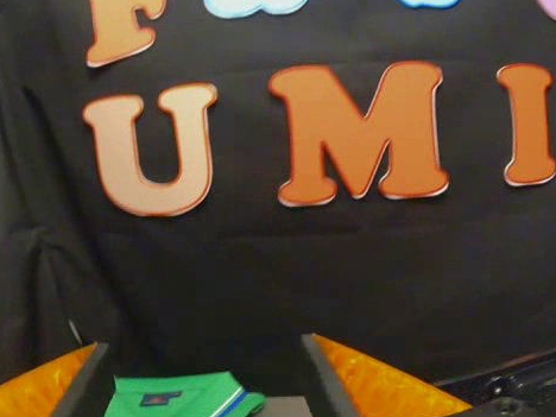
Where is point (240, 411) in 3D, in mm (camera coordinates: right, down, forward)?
(-29, 248, 362)

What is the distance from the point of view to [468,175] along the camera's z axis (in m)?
0.804

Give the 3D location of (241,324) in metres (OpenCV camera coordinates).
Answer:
(-0.082, 0.337, 0.941)

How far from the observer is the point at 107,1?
816 mm

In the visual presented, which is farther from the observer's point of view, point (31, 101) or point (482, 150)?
point (31, 101)

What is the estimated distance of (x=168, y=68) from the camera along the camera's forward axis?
0.828m

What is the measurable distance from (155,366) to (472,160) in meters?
1.083

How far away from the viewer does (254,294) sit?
2.999 ft

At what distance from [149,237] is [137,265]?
0.333 ft

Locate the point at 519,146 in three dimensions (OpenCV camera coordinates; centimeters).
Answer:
(58.3, -15.4, 78.4)

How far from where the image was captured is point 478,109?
0.781 metres

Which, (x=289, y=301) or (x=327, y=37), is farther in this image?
(x=289, y=301)

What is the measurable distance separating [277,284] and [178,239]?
265 millimetres

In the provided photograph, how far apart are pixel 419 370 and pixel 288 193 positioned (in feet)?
2.099

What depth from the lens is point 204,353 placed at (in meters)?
0.989

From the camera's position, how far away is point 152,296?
3.150 feet

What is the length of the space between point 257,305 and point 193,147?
457 millimetres

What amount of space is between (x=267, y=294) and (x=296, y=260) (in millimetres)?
120

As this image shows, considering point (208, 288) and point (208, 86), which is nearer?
point (208, 86)

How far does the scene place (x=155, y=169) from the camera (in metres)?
0.875

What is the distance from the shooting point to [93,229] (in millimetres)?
947
